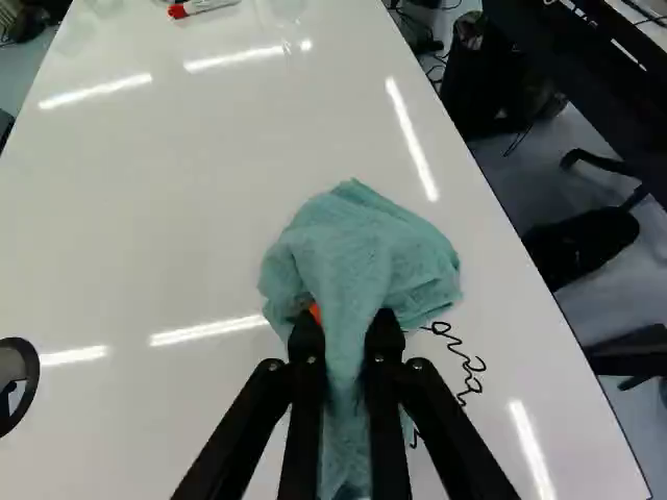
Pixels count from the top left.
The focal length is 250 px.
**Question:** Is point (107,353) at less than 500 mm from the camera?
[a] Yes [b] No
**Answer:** a

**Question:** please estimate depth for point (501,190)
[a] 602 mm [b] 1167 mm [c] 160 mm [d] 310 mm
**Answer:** b

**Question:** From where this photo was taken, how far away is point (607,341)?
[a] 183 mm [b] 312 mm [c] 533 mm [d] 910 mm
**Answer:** d

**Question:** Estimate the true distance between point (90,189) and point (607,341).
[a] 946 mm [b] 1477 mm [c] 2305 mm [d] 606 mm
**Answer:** b

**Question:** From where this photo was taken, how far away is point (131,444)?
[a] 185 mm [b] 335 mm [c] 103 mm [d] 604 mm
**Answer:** a

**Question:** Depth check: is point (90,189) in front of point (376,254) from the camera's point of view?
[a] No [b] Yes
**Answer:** a

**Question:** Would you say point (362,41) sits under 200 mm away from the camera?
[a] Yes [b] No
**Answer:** b

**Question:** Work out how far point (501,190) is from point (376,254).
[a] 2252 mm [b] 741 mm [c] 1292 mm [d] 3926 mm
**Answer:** c

